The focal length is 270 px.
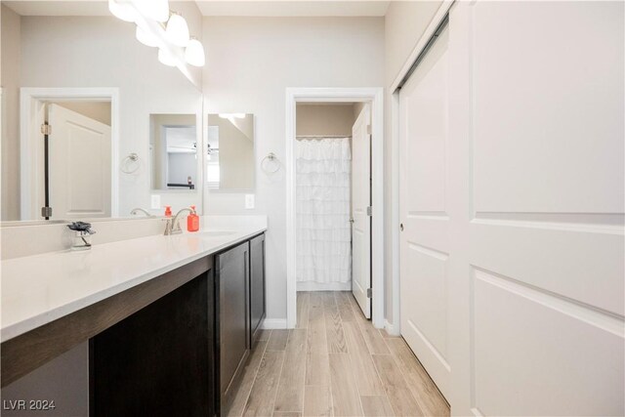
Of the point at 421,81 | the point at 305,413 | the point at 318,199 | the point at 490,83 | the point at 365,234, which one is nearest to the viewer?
the point at 490,83

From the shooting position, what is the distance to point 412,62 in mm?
1687

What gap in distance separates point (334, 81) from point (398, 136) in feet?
2.42

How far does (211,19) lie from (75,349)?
8.02 feet

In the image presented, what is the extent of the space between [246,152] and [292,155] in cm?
39

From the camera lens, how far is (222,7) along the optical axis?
7.02 ft

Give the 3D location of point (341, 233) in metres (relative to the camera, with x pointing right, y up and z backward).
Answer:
(0.36, -0.32, -3.36)

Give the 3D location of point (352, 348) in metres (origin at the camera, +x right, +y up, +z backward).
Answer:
(0.28, -0.99, -1.90)

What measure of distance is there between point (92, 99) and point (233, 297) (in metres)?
1.06

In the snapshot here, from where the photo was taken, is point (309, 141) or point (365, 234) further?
point (309, 141)

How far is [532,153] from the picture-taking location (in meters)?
0.78

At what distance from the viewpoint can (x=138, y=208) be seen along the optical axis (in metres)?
1.47

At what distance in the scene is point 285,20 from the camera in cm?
225

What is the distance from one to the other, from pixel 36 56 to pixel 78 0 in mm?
403

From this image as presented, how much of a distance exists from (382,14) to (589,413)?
263cm

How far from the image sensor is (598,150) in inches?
23.8

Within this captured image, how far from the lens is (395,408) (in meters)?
1.32

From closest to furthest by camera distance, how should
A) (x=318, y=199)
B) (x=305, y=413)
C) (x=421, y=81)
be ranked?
(x=305, y=413), (x=421, y=81), (x=318, y=199)

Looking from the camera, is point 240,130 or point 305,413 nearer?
point 305,413

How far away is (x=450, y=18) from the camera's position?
1209 mm

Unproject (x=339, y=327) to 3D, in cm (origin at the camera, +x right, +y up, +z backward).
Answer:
(23, -100, -225)

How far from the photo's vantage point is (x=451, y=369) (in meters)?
1.22

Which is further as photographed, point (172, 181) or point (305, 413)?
point (172, 181)
